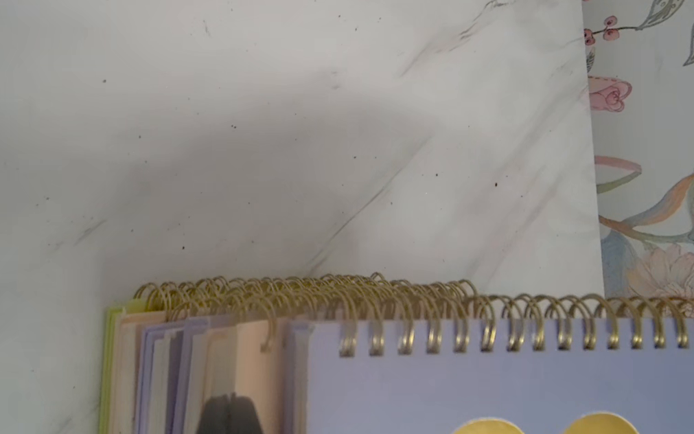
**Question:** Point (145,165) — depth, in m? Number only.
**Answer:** 0.164

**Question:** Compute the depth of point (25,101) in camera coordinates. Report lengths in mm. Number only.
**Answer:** 128

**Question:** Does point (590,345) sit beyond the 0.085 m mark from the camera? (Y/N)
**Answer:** Y.

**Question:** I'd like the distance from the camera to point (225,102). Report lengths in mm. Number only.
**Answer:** 196

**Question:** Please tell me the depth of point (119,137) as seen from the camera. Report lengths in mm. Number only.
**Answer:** 155

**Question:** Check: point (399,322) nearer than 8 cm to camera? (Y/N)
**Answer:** N.

